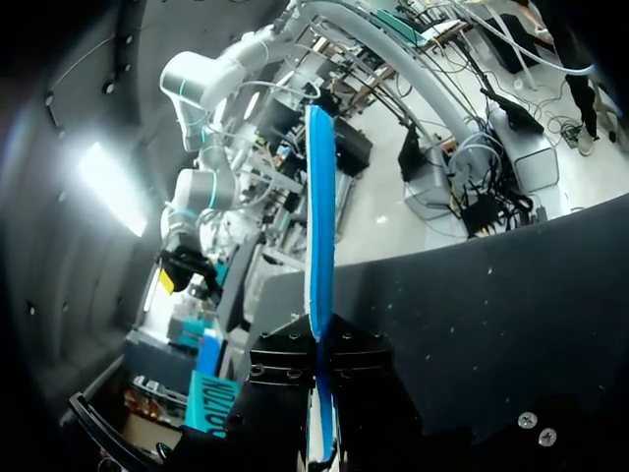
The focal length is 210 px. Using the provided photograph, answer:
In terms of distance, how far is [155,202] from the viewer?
3198mm

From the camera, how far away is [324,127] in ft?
0.24

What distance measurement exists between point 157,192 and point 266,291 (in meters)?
4.07

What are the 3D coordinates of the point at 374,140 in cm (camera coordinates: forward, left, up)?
(217.6, -64.7, 118.8)

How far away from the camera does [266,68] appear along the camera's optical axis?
3665mm

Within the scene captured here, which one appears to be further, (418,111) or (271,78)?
(271,78)

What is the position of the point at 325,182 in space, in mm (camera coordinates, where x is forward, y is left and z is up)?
(76, -2, 22)

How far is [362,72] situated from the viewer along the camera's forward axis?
2.68 metres

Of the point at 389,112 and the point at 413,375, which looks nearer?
the point at 413,375

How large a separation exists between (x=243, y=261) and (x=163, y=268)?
124.2 centimetres

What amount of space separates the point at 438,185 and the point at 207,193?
0.87 meters

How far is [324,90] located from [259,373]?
13.399ft

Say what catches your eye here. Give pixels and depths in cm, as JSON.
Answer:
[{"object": "insole", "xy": [318, 227], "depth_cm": 7.9}]

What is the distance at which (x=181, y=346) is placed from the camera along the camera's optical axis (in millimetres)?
1388

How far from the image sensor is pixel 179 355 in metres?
1.27

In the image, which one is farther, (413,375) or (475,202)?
(475,202)

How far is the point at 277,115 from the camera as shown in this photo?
182.2 cm

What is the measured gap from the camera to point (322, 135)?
75 millimetres
